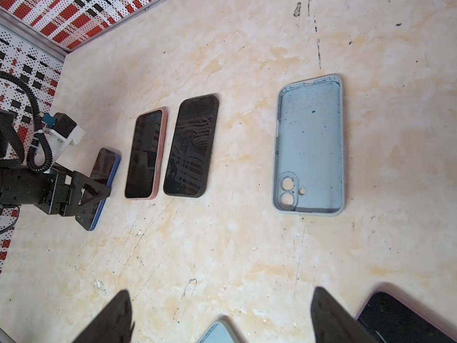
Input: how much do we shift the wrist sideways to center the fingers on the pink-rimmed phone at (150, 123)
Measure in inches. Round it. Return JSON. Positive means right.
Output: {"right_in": -5}
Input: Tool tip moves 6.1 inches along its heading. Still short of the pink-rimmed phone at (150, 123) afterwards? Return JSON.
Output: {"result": true}
